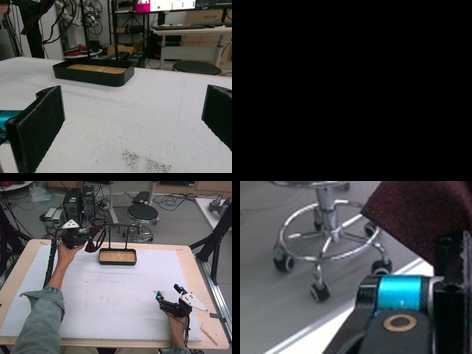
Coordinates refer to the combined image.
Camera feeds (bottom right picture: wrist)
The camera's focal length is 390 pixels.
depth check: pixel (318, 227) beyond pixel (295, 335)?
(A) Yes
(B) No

(A)

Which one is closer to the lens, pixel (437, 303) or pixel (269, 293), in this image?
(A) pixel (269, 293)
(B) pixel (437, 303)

(B)

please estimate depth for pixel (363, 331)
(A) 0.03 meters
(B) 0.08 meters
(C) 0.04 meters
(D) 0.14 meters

(B)

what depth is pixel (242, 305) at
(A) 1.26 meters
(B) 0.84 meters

(A)

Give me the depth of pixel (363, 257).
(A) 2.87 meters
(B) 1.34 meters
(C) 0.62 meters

(B)

